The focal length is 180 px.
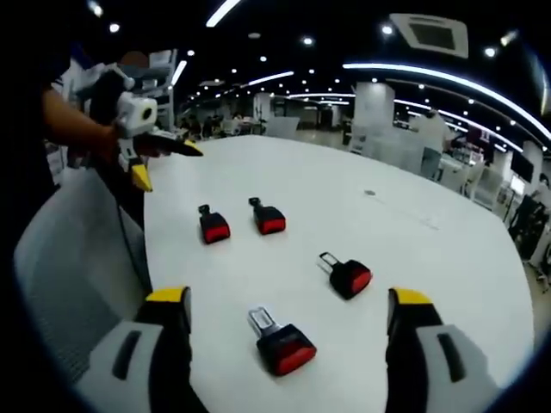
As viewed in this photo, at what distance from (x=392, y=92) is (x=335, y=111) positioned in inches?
78.24

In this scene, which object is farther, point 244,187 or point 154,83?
point 154,83

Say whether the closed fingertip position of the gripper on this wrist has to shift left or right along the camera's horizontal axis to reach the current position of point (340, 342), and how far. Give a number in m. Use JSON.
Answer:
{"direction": "right", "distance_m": 0.064}

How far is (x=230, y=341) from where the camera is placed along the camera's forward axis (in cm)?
16.2

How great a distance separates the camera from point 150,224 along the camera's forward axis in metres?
0.35

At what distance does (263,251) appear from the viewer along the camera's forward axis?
0.994 ft

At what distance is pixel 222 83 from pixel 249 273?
6.77 m

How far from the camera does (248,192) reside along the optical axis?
1.686ft

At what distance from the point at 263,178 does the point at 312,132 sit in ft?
17.80

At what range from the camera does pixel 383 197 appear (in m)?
0.52

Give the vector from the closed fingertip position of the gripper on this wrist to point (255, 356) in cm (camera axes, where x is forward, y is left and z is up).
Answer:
(2.3, 3.3, -9.6)

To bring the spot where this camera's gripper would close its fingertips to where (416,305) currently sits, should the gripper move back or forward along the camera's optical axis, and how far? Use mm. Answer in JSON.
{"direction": "back", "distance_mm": 53}

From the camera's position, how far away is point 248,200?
467 mm

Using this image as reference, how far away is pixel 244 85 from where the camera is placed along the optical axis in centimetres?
515.4

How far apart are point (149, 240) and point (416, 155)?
1427mm

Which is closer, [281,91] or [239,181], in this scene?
[239,181]

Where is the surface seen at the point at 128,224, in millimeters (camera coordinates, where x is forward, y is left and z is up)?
(286, 327, -30)

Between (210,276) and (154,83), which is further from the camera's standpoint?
(154,83)

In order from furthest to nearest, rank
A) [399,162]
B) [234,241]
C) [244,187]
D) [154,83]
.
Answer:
[154,83] → [399,162] → [244,187] → [234,241]

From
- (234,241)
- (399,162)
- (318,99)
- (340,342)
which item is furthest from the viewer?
(318,99)

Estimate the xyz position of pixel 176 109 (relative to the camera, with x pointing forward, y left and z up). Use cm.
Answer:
(468.9, 357.5, 343.1)

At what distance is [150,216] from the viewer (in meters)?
0.38

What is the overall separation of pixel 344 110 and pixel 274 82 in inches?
102.33

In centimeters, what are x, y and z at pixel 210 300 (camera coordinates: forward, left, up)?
(20.9, 9.5, -12.0)

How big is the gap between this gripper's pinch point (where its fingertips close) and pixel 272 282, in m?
0.13

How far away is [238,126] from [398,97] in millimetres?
4870

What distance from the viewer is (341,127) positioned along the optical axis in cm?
505.8
